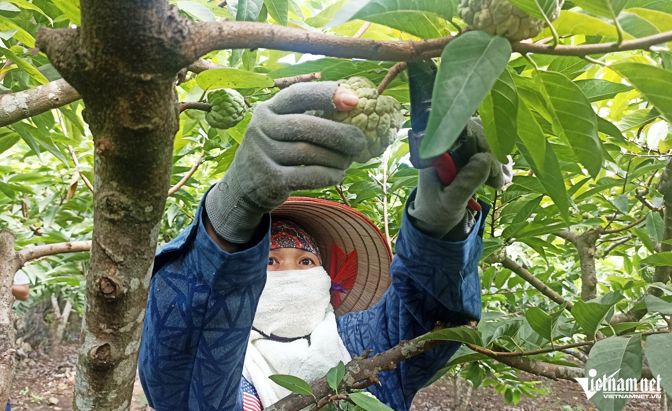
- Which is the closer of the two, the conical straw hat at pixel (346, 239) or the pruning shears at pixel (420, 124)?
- The pruning shears.
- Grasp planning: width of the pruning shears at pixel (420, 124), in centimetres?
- 5.9 cm.
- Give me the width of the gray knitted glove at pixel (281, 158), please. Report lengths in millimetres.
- 92 mm.
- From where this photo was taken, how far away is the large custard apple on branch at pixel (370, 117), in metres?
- 0.512 m.
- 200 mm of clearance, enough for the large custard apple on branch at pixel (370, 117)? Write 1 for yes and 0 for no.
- 1
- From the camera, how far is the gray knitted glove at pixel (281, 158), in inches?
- 20.5 in.
